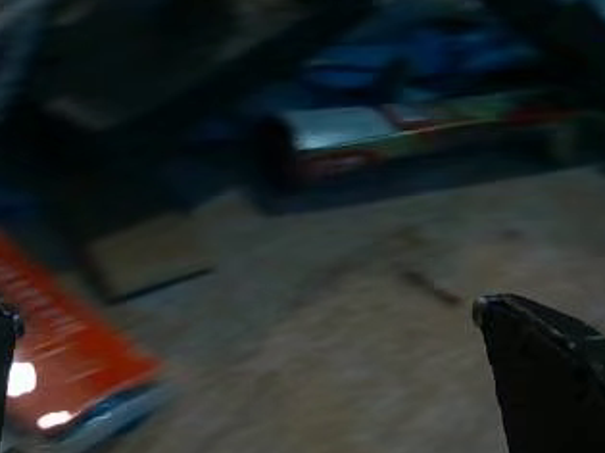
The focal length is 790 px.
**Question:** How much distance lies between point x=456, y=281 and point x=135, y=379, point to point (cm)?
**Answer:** 12.3 centimeters

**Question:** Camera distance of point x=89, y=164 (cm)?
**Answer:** 28.2 centimeters

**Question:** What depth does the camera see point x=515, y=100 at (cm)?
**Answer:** 37.2 centimeters

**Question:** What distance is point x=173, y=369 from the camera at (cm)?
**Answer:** 24.4 centimeters

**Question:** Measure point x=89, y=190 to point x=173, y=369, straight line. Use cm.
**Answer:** 9.8 centimeters

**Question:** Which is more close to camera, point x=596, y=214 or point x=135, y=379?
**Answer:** point x=135, y=379

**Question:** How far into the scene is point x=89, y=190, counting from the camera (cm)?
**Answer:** 30.8 centimeters

